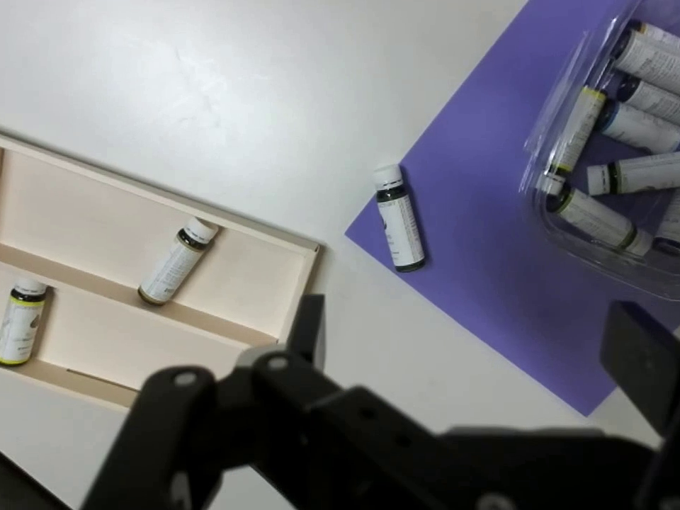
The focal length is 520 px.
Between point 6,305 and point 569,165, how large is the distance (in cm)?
45.3

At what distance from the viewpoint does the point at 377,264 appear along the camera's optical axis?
41.2 centimetres

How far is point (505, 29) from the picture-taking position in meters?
0.365

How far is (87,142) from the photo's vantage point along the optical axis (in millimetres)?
405

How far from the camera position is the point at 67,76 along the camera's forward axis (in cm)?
39.5

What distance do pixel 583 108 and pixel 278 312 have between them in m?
0.273

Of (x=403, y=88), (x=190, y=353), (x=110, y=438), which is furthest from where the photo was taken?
(x=110, y=438)

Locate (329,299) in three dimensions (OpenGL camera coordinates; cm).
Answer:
(-0.8, -3.6, -42.2)

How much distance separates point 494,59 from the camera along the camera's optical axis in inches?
14.56

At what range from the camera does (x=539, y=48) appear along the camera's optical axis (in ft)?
1.199

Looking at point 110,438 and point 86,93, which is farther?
point 110,438

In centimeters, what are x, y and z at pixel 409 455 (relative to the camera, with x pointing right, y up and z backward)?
(1.1, -3.1, -8.1)

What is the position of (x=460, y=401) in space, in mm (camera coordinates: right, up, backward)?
(103, -125, -437)

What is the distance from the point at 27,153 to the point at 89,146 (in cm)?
4.0

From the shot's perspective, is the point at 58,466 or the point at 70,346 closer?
the point at 70,346

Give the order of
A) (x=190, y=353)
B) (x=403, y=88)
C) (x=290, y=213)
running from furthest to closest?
(x=190, y=353) → (x=290, y=213) → (x=403, y=88)

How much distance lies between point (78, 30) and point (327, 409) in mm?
396

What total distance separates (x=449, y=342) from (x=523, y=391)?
7.8cm

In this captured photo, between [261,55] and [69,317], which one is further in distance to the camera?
[69,317]

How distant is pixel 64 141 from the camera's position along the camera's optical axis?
1.335ft

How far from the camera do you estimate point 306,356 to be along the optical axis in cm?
12.6

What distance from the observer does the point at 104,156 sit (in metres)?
0.407

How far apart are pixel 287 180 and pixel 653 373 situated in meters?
0.310
